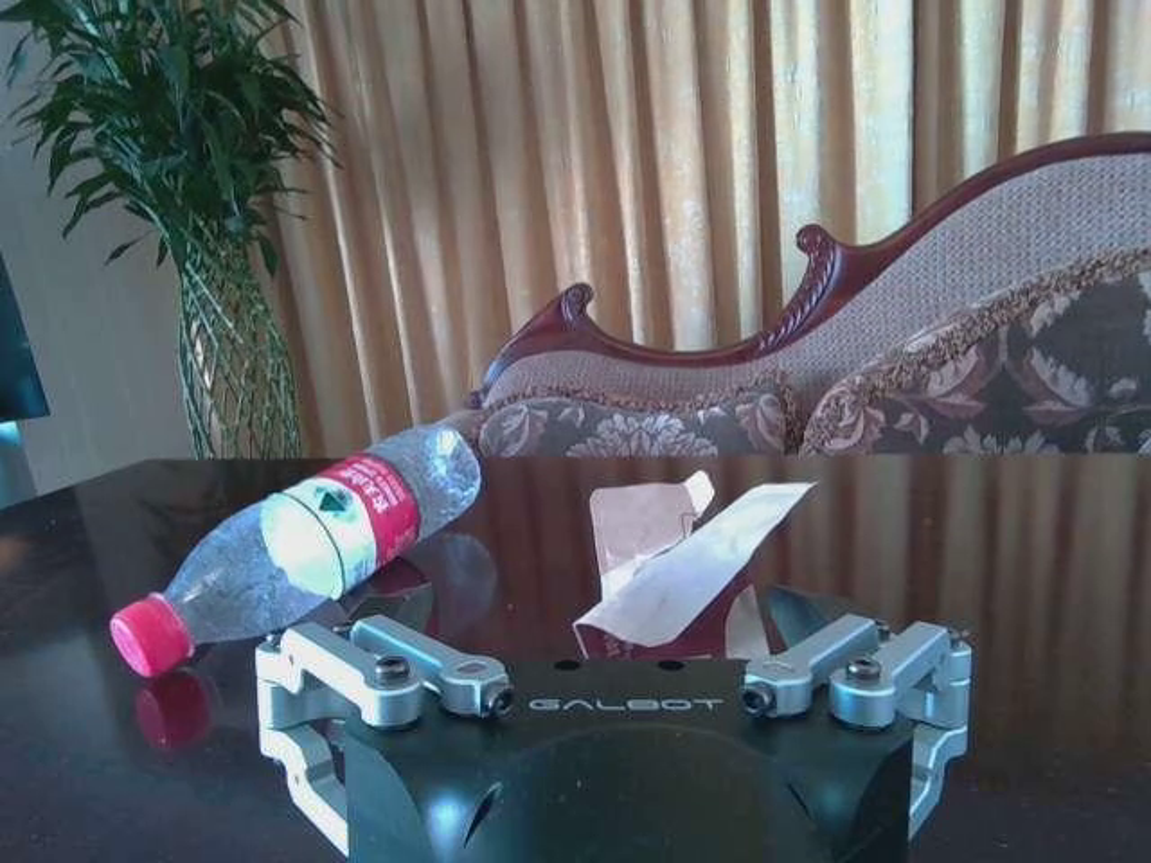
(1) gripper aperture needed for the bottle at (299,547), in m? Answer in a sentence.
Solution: The bottle at (299,547) is approximately 0.061 meters in width.
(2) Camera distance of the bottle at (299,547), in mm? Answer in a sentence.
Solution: The distance from the camera to the bottle at (299,547) is 344 millimeters.
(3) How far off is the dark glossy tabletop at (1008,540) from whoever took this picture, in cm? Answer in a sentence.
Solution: The distance between the lens and the dark glossy tabletop at (1008,540) is 34.5 centimeters.
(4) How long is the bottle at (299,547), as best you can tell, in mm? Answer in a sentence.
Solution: The longest side of the bottle at (299,547) is approximately 206 millimeters.
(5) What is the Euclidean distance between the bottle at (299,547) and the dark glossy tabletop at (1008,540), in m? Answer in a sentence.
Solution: distance from the bottle at (299,547) to the dark glossy tabletop at (1008,540) is roughly 0.349 meters
